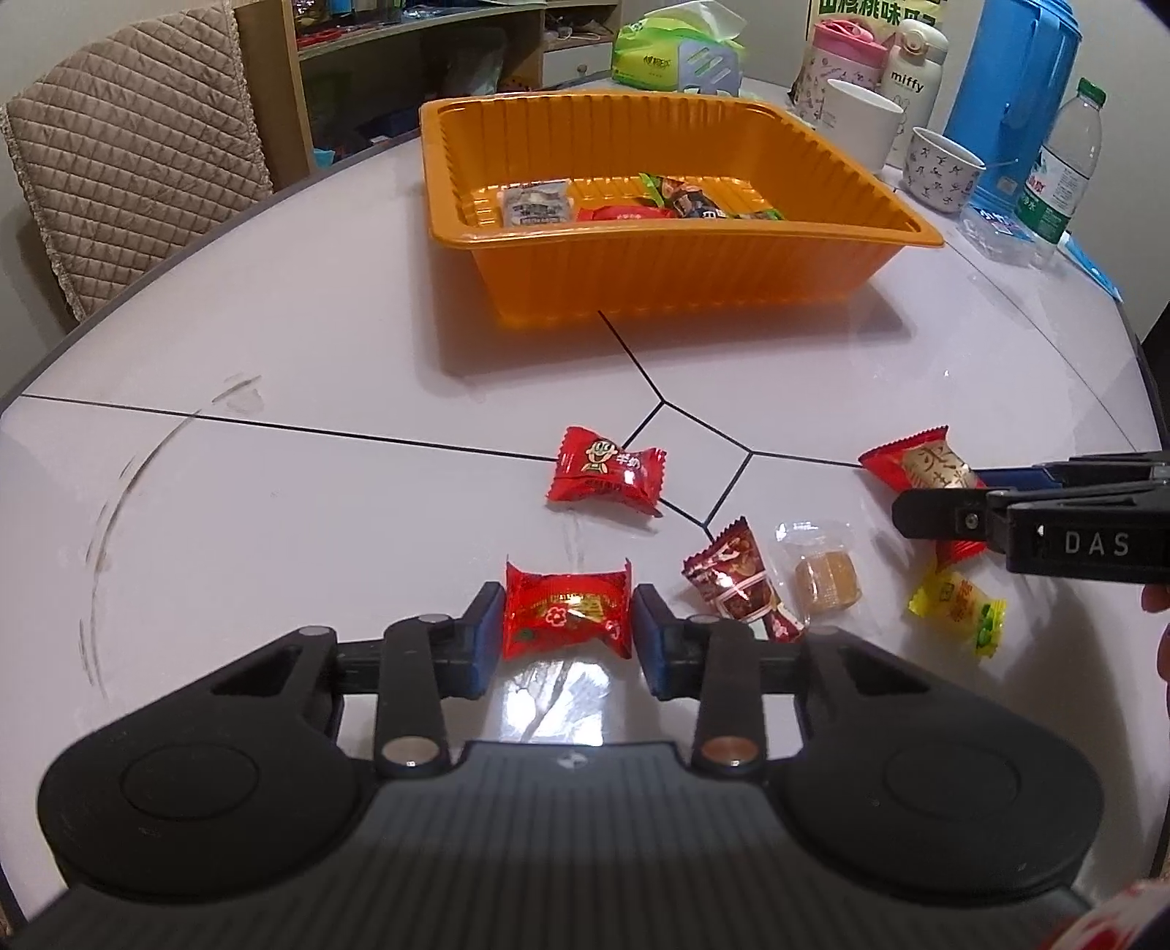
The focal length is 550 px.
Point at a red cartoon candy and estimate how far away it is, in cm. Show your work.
Location: (607, 469)
Edge pixels: (556, 462), (663, 478)
Apparent size = sqrt((663 - 556)^2 + (478 - 462)^2) = 108 px
Physical size: about 4.1 cm
Distance = focal length * physical size / apparent size = 550 * 4.1 / 108 = 20.9 cm
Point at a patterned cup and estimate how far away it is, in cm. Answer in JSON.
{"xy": [945, 169], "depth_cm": 38.2}
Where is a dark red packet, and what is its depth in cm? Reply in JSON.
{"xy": [737, 576], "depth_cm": 17.3}
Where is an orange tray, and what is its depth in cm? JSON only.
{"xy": [659, 269], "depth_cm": 24.1}
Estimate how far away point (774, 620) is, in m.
0.17
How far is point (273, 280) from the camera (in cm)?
28.8
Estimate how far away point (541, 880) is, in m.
0.04
